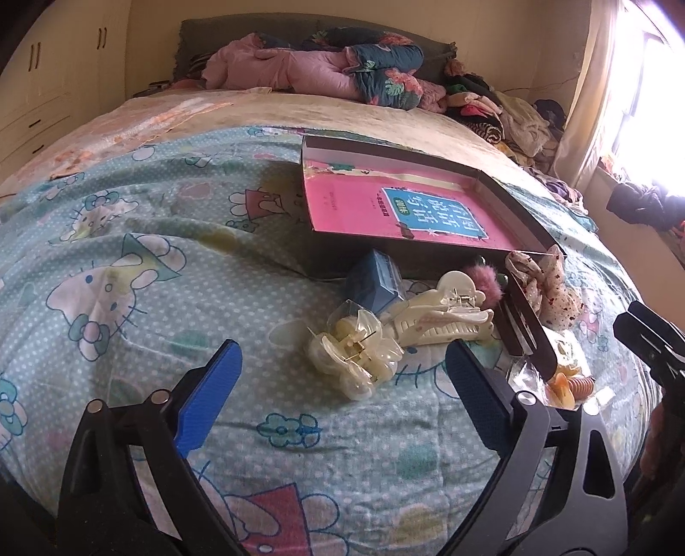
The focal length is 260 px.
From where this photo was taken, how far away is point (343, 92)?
97.6 cm.
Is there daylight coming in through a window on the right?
Yes, bright daylight is coming through the window on the right.
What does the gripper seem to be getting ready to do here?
Picking up or sorting hair accessories
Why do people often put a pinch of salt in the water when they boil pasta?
Salt seasons the pasta as it cooks, so it tastes better.
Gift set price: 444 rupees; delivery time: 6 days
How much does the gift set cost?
444 rupees
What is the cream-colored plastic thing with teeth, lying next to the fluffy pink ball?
A hair claw clip
